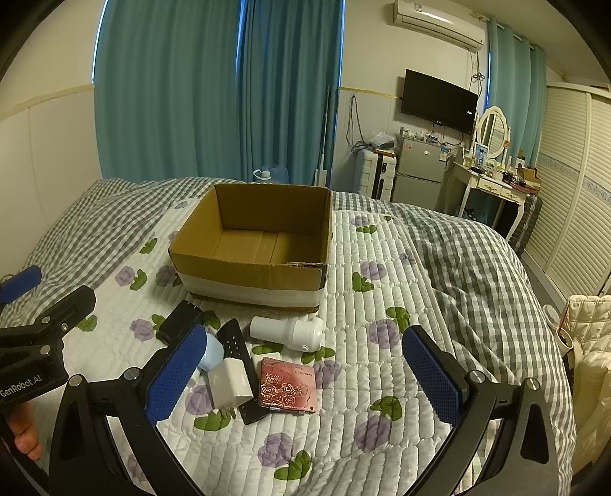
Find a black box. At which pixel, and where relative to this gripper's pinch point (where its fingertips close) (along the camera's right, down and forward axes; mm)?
[180,319], offset (-180, 53, 166)

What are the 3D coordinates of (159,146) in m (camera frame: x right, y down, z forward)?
(-0.857, -0.651, 1.088)

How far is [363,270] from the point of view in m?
0.395

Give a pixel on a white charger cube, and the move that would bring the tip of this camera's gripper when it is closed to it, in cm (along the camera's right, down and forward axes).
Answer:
(231, 384), offset (-8.1, 10.3, 9.3)

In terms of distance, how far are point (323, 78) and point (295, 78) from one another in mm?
255

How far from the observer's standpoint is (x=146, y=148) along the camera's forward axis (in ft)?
3.260

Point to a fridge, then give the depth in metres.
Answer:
[418,174], 1.632 metres

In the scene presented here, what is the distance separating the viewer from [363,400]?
23.1cm

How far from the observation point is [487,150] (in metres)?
1.486

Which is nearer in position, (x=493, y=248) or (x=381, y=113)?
(x=493, y=248)

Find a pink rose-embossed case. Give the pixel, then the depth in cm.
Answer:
(288, 385), 24.5 cm

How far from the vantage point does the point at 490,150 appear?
154.5 cm

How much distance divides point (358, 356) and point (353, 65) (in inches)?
88.82

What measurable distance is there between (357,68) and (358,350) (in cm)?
223.0

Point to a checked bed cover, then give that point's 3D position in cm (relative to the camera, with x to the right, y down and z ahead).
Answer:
(470, 267), at (26.7, 1.8, 31.3)

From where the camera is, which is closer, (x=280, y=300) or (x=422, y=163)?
(x=280, y=300)

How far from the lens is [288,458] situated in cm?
18.7

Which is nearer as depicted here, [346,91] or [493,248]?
[493,248]

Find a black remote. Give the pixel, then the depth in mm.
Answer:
[237,343], 288 mm

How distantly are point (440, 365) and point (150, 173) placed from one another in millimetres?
1482

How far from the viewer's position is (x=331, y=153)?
206.3cm

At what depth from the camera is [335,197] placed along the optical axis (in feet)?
2.026

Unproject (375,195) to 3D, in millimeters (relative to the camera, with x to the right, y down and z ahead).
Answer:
(560, -483, 1772)
